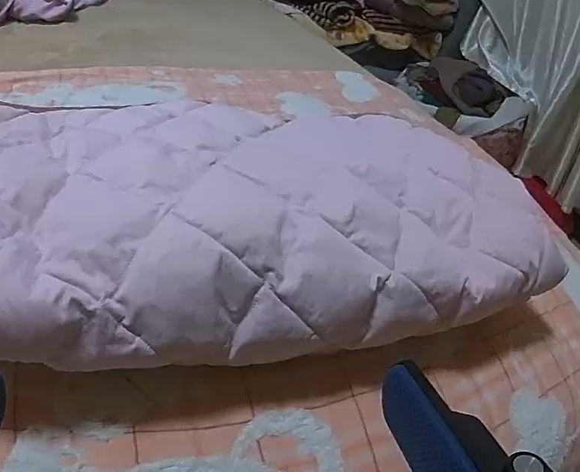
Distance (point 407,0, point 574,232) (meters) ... 1.13
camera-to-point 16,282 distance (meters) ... 0.21
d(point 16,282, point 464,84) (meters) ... 1.76
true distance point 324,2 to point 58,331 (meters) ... 1.79
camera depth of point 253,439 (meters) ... 0.29
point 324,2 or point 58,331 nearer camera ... point 58,331
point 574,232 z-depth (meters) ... 1.63
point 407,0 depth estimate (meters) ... 1.67
